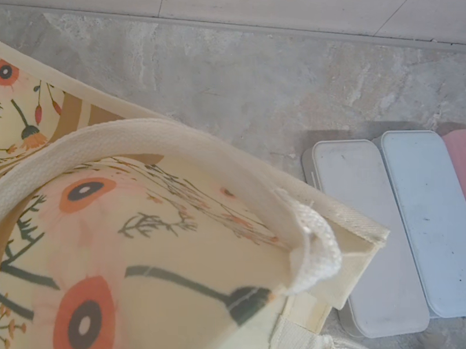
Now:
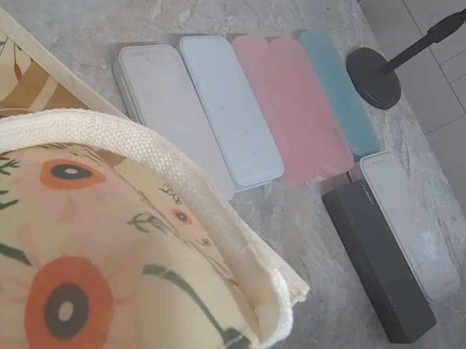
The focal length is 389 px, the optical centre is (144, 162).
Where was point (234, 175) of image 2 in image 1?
[431, 302]
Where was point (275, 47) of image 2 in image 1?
out of view
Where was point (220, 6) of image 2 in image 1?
[432, 88]
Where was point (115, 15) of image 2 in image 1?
[309, 100]
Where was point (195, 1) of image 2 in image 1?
[401, 82]
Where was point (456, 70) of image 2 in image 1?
out of view
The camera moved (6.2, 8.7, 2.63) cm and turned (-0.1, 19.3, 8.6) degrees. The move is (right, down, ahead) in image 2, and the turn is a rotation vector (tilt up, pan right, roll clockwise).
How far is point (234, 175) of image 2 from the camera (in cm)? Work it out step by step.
Match in image 1: (431, 302)
Lens distortion: small, but non-square pixels can throw off triangulation
Depth by eye ≈ 46.0 cm
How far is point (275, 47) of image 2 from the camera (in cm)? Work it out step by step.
Match in image 1: out of view, so can't triangulate
Depth by eye ≈ 59.5 cm
